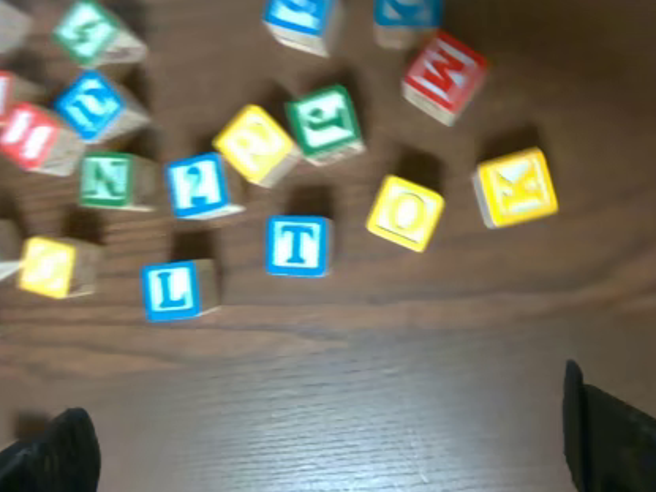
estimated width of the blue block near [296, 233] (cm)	3
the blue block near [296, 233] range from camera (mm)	264
